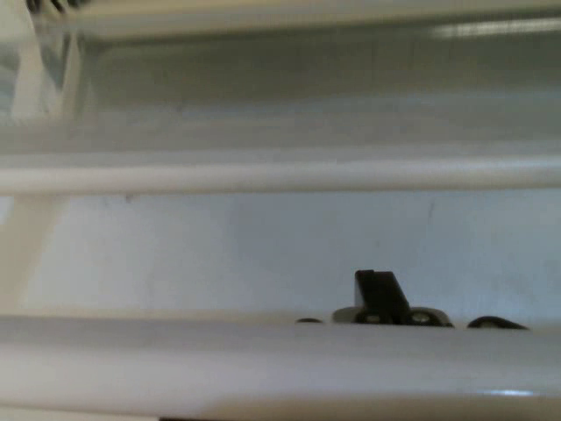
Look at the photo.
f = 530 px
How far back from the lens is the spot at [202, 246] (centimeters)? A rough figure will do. 31 centimeters
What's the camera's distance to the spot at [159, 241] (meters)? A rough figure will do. 0.31 meters
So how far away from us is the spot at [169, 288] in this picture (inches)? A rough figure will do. 12 inches
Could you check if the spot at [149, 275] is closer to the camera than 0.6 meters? yes
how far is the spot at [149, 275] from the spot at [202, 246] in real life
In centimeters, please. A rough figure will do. 3 centimeters
